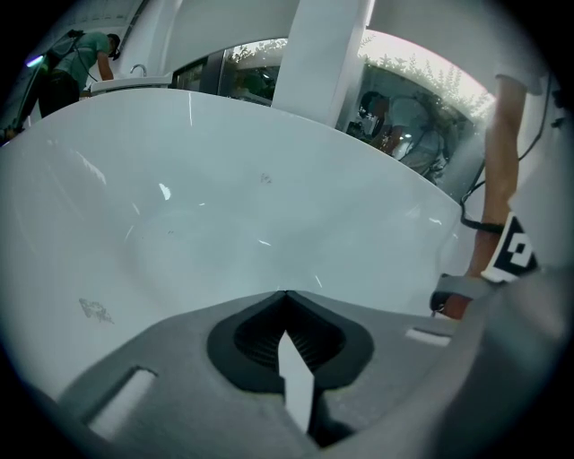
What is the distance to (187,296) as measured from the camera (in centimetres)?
33.1

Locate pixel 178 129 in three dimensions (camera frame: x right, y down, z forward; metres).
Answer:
(-0.444, -0.399, 0.386)

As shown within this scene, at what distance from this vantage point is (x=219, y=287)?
1.198ft

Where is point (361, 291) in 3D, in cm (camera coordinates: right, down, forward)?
(21.4, 18.5, 34.1)

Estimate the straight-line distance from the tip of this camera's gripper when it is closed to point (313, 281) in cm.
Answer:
33.0

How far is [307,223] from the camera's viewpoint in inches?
16.12

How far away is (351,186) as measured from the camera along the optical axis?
316 mm

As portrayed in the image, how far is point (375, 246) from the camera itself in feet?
1.076

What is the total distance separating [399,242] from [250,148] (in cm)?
51.3

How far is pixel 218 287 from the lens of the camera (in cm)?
36.5

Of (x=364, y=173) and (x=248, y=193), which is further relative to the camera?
(x=248, y=193)

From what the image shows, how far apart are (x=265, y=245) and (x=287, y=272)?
0.122 metres

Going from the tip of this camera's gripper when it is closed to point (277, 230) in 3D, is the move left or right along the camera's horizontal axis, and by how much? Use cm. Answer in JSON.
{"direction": "left", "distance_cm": 4.2}

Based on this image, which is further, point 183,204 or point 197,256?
point 183,204

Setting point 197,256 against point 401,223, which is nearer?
point 401,223

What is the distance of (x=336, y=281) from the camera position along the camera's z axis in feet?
1.271

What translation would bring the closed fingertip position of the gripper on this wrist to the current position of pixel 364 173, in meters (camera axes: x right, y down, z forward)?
(0.177, -0.184, 0.178)

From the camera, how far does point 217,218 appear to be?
0.488 m

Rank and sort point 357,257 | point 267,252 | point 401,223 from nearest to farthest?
1. point 401,223
2. point 357,257
3. point 267,252

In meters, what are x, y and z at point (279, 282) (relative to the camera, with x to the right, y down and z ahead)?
(-0.026, 0.172, 0.402)

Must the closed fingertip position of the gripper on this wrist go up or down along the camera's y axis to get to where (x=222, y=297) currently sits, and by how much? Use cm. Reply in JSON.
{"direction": "down", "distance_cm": 15.2}

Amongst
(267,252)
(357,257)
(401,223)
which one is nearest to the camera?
(401,223)

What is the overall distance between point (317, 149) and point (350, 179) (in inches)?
4.49

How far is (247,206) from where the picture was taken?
486 millimetres

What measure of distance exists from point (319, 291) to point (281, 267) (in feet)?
0.475

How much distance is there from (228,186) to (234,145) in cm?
15.0

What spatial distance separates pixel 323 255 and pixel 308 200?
174mm
